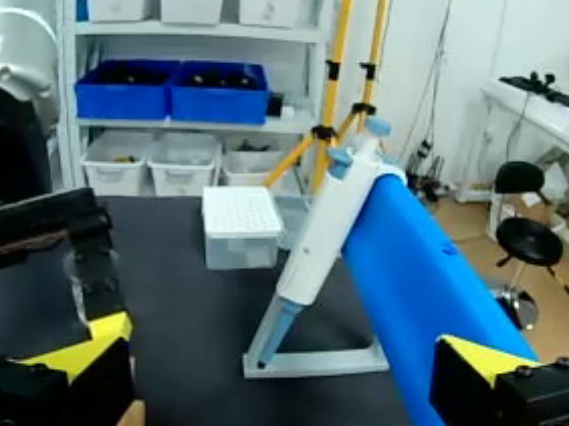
Seen from the camera, the blue pipette lies at a depth of 28.6 centimeters.
From the image, the width of the white box is estimated at 11.0 centimeters.
